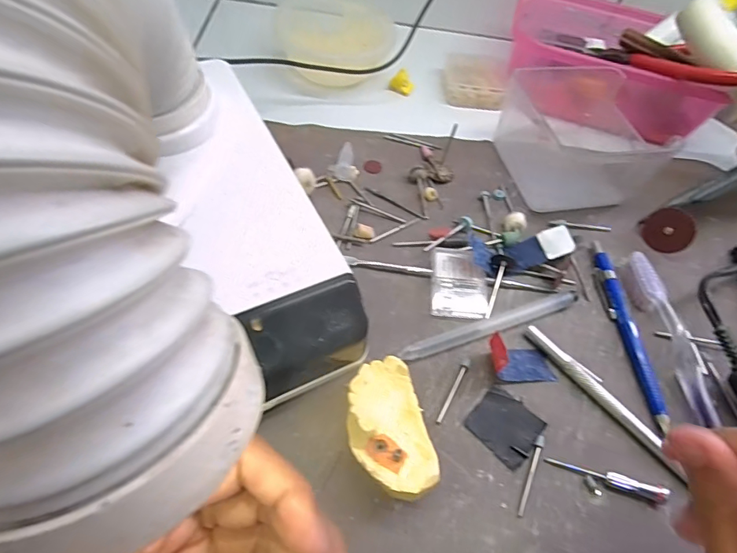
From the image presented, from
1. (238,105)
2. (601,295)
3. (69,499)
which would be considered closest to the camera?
(69,499)

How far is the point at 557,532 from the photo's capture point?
21.8 cm

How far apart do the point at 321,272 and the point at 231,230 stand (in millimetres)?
48

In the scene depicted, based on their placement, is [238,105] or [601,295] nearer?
[238,105]

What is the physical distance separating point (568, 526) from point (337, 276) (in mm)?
166

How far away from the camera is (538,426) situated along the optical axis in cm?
24.5

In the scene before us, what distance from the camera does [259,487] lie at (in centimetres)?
14.9

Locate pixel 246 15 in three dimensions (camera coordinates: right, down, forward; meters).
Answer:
(-0.131, -0.281, 0.487)

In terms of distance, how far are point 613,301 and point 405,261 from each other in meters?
0.137

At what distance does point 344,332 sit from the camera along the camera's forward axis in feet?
0.668

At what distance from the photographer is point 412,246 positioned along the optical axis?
1.004 feet

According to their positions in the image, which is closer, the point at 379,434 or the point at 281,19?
the point at 379,434

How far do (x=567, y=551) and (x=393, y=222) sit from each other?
21.0cm

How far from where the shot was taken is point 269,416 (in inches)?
9.11

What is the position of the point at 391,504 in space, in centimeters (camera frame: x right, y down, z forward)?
(1.1, 10.9, 21.6)

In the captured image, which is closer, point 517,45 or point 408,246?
point 408,246

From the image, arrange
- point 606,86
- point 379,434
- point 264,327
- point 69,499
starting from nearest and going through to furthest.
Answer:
point 69,499
point 264,327
point 379,434
point 606,86

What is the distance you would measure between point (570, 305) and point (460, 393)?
0.101 meters

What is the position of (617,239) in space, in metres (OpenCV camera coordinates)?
(0.186, -0.027, 0.338)

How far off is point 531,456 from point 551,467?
0.012 metres

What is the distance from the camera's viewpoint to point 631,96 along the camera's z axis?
1.328 ft

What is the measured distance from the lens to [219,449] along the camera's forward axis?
0.085 meters

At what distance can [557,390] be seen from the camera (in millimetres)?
259
